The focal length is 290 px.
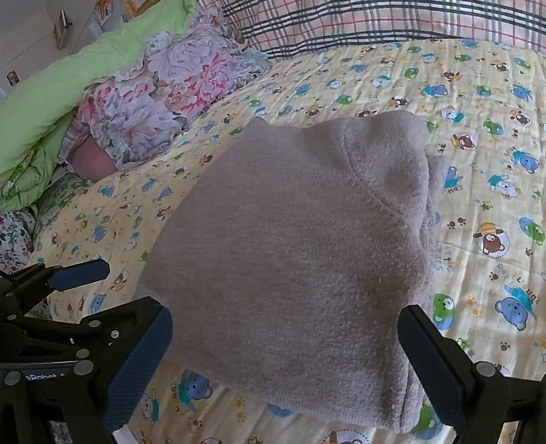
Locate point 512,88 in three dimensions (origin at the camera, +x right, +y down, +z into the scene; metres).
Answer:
(0.323, -0.185, 0.262)

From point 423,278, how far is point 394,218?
0.043 meters

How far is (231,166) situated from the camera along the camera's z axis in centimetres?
28.3

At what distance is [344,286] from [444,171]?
6.37 inches

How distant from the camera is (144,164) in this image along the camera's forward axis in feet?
1.820

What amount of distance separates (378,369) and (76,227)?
0.550 m

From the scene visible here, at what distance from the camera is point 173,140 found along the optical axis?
1.934ft

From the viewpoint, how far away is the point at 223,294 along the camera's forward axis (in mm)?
183

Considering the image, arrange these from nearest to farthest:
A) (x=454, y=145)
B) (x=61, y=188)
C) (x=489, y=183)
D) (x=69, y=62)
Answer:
(x=489, y=183) < (x=454, y=145) < (x=69, y=62) < (x=61, y=188)

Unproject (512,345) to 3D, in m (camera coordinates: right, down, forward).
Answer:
(0.154, 0.080, 0.127)

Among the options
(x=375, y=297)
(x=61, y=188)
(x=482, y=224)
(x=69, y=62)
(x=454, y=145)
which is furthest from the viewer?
(x=61, y=188)

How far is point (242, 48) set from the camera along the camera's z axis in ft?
2.095

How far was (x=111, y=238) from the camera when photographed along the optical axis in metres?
0.397

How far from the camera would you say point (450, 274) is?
0.597ft

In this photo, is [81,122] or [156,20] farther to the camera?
[156,20]

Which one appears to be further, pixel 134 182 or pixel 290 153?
pixel 134 182

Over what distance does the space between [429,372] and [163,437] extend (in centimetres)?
21.4

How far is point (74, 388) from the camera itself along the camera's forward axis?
0.053 meters

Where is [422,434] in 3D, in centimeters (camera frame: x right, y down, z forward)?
(8.4, 12.0, 11.6)

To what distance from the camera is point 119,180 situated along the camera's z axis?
54.9 cm

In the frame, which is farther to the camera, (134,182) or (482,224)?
(134,182)

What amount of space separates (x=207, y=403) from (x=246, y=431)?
0.128 feet

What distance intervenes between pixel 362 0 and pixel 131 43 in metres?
0.516
